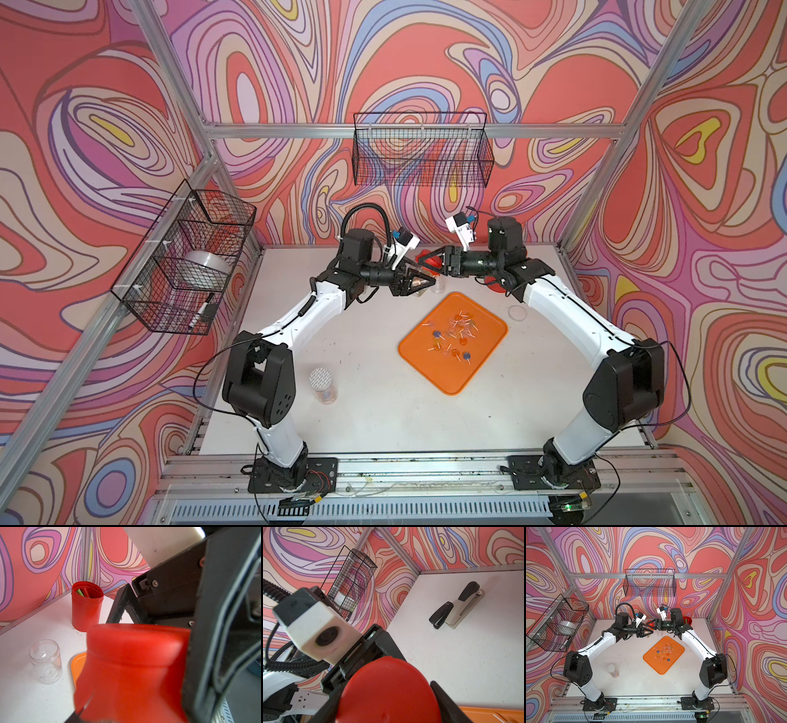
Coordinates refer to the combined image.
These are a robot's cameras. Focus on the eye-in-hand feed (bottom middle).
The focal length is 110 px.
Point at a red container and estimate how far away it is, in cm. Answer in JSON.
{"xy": [385, 692], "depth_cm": 7.5}
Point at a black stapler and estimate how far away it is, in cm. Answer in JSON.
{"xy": [441, 614], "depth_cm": 41.2}
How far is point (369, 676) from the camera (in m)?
0.080
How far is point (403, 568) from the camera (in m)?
0.713
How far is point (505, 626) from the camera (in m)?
0.293
